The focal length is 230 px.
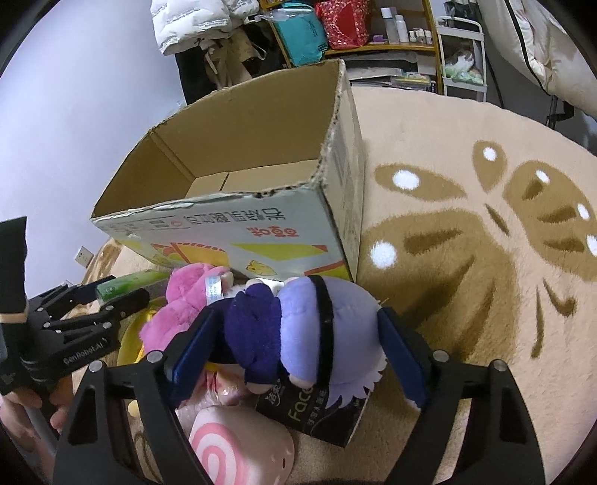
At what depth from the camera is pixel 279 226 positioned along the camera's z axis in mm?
102

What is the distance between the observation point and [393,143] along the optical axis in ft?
0.770

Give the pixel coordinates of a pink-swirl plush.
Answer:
(236,448)

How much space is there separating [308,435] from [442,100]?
18.54 inches

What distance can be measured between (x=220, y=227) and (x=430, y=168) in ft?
0.677

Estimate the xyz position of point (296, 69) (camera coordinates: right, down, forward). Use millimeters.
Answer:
(-1, -146, 147)

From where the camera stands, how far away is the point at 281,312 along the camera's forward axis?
107 millimetres

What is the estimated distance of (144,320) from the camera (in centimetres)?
16.5

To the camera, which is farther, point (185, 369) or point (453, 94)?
point (453, 94)

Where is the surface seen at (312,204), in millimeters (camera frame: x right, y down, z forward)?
(5, -16, 83)

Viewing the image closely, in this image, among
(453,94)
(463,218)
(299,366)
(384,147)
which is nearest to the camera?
(299,366)

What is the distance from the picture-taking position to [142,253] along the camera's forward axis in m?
0.211

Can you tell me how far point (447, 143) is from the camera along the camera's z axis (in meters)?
0.210

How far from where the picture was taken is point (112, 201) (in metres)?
0.191

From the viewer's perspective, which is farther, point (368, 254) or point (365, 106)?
point (365, 106)

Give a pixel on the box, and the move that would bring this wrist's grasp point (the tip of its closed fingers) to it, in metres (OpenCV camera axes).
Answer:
(261, 231), offset (-0.019, -0.044, -0.020)

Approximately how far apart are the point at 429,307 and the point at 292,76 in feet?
0.685

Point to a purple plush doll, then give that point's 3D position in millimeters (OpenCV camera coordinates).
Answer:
(298, 328), at (0, 36, 98)

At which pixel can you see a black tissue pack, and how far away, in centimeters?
[317, 414], 11.0 centimeters

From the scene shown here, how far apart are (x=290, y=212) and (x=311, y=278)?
0.042m

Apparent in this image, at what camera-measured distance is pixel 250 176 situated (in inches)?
10.35

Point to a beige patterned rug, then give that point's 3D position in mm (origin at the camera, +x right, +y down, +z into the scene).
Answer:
(485, 261), at (145, 11, 135)
